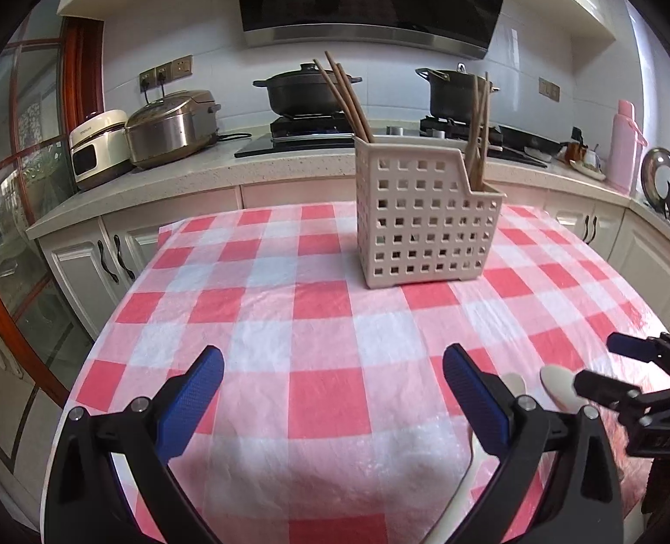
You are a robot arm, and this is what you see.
**Which one's nearer, the point at (162, 243) or the point at (110, 348)?**
point at (110, 348)

**Which one's nearer, the black stove @ (300, 137) or the point at (274, 377)?**
point at (274, 377)

**Which one's nearer, the point at (257, 199) or the point at (497, 285)?**
point at (497, 285)

**Which one's nearer, the point at (375, 380) or the point at (184, 432)?**
point at (184, 432)

**Estimate how far the black stove @ (300, 137) lies from the point at (274, 377) in the physical scene. Give it in inches. Number only.**
22.9

